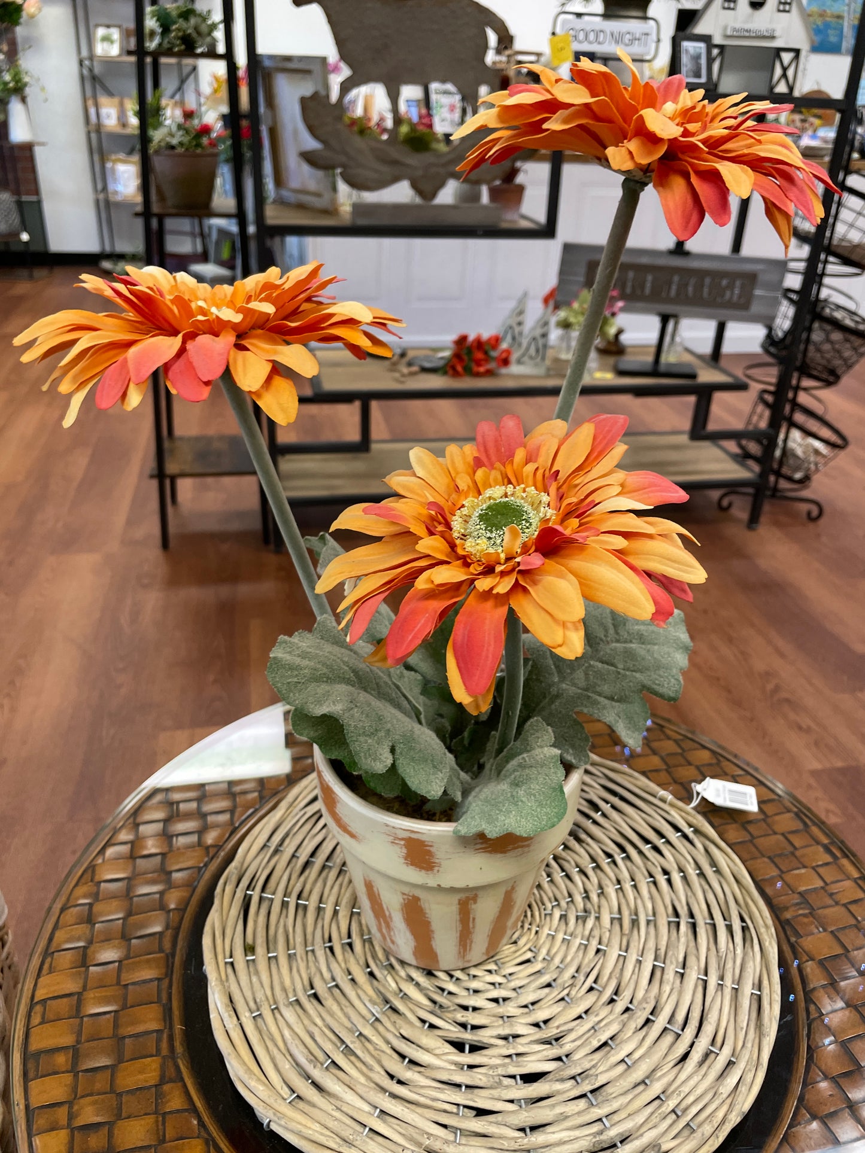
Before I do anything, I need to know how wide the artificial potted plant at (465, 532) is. 38 centimeters wide.
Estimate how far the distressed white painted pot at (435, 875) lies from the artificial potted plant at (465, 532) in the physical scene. The distance is about 16 centimeters.
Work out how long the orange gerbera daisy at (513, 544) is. 16 centimeters.
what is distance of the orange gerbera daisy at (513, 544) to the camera Close to 52 centimeters.
